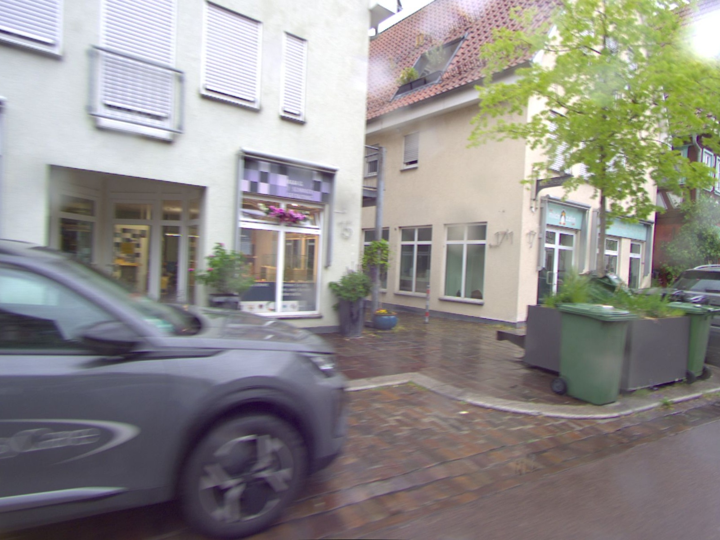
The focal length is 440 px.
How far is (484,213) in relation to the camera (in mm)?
11379

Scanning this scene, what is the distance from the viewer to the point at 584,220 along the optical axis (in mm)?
12302

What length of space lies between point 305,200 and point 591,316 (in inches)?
201

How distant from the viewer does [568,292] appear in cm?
617

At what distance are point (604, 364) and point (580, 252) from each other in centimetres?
822

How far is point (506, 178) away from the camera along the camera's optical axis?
35.7 feet

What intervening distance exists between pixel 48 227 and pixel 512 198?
31.3 feet

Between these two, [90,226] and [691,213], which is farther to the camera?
[691,213]

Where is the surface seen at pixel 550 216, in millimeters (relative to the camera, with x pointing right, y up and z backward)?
(4906, 1315, -11460)

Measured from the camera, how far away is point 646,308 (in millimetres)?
5773

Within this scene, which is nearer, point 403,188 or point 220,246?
point 220,246

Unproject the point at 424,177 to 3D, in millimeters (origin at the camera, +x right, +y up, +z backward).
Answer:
(1885, 2629, -13089)

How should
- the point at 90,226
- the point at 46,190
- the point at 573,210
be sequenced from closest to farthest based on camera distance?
the point at 46,190
the point at 90,226
the point at 573,210

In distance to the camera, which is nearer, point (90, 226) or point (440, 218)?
point (90, 226)

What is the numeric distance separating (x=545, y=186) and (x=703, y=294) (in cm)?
465

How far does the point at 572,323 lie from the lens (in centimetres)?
517

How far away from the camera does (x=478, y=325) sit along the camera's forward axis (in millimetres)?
11514

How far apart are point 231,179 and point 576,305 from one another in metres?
5.36

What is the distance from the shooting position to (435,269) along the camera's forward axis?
1266cm

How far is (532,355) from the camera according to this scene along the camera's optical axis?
6.43 m

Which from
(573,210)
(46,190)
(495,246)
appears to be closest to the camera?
(46,190)

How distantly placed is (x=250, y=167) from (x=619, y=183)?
5.53 m

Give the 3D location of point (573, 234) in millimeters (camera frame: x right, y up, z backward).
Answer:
(5936, 940, -12412)
